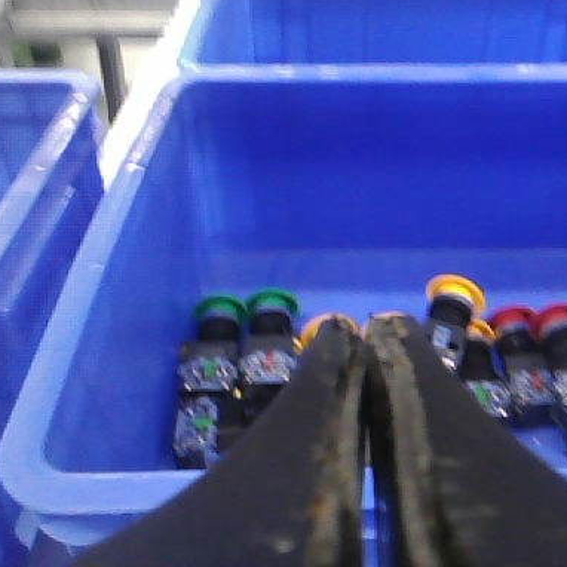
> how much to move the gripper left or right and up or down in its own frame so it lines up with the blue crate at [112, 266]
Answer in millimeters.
Aligning the claw with the blue crate at [112, 266] in the end effector's frame takes 114 millimeters to the left and 75 millimeters down.
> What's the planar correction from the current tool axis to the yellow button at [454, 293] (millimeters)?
Move 63 millimeters to the right and 145 millimeters down.
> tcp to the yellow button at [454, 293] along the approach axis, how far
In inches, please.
Approximately 12.5 inches.
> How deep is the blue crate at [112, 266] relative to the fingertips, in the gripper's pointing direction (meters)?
That'd be 0.214 meters.
